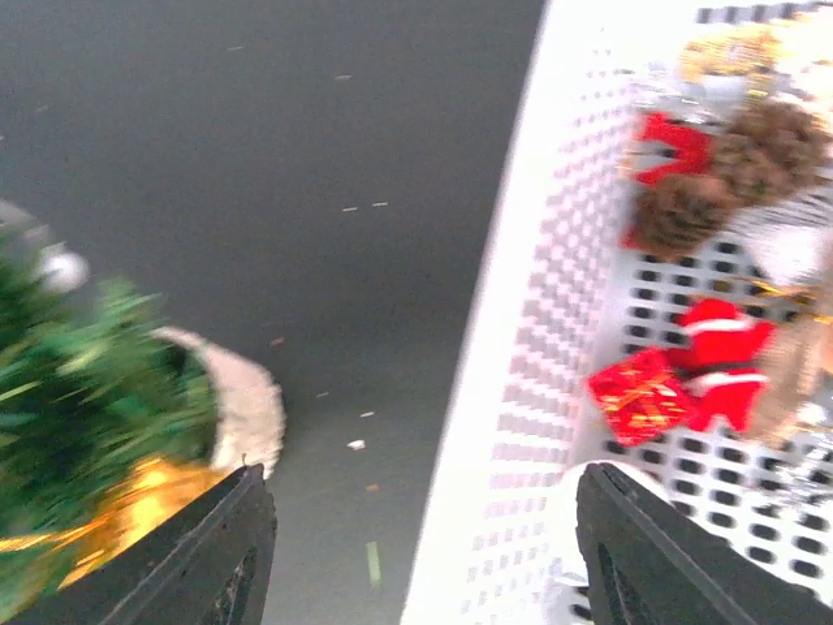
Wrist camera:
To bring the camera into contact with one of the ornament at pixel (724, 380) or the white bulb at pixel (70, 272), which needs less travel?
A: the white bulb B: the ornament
B
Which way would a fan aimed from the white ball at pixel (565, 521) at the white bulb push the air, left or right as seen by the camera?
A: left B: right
A
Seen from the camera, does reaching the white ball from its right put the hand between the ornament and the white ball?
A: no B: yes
B
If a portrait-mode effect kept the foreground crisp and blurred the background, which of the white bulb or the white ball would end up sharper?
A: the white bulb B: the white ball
B
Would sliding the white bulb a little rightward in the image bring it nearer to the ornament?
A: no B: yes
B
